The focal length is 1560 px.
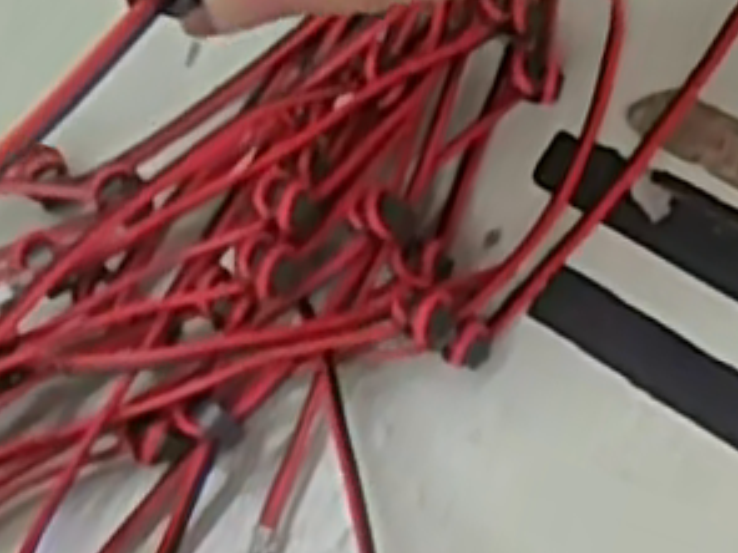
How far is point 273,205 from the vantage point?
1.075 feet

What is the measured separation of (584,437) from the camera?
33.4 centimetres

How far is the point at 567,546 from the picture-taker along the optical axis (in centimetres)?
32.7

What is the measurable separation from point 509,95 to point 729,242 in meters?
0.060

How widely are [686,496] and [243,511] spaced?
9.6 cm

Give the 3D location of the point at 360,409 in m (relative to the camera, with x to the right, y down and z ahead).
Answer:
(-0.002, 0.029, 0.344)

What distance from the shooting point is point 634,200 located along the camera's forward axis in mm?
351

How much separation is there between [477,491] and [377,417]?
0.091 feet

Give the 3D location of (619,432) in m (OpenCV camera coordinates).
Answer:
(0.054, 0.034, 0.333)

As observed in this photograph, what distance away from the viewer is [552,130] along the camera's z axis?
0.358 meters

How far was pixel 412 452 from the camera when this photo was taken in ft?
1.113

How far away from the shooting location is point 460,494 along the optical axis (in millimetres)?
335

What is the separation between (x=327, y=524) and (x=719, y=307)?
0.322 feet

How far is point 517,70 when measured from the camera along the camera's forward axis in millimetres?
351

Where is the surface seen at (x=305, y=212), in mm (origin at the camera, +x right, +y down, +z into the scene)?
(-13, -13, 329)

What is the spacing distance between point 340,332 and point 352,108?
0.049 meters

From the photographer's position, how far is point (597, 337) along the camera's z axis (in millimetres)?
342

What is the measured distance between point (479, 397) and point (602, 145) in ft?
0.219
